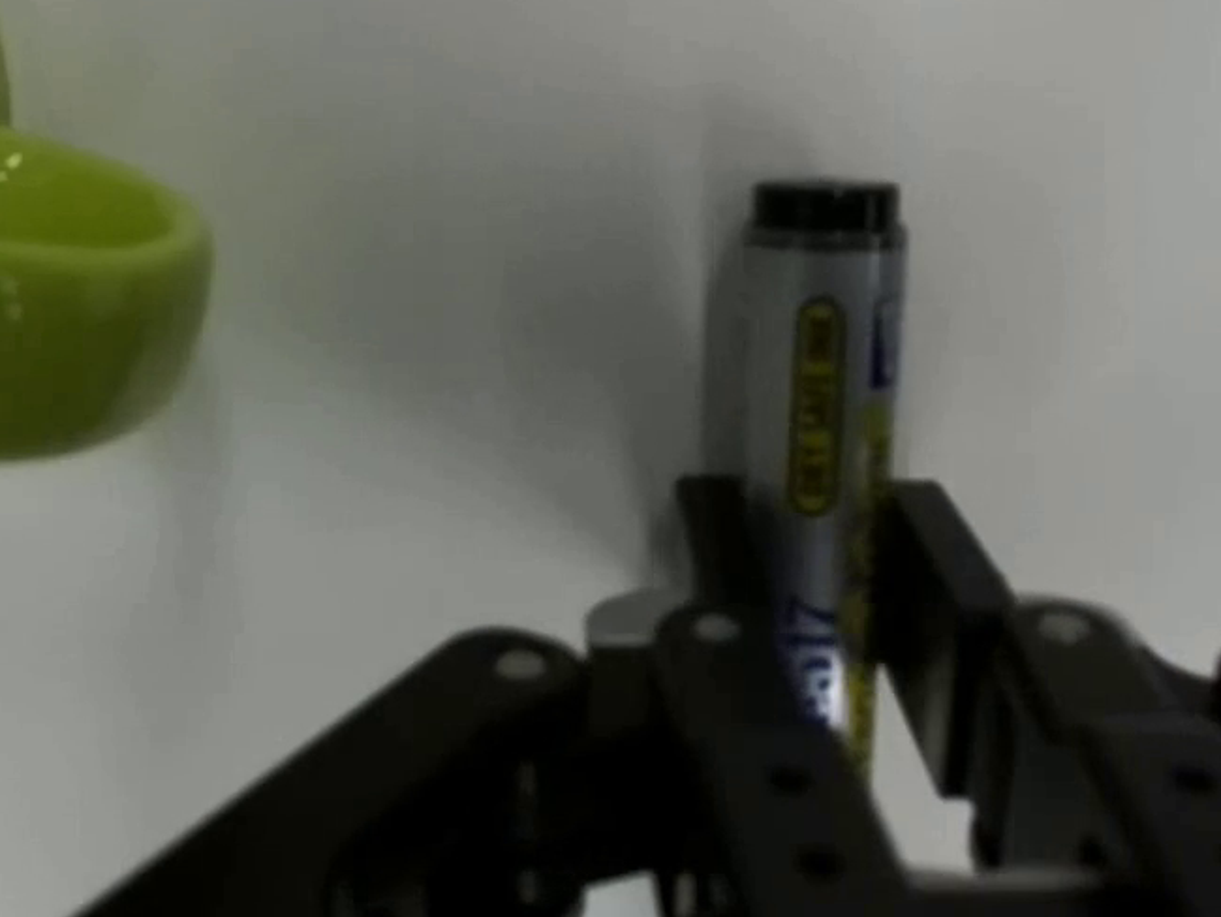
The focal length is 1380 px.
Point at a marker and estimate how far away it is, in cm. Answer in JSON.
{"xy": [827, 235], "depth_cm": 15.5}
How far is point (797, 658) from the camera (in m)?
0.160
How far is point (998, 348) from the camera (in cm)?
17.3
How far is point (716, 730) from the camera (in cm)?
10.5
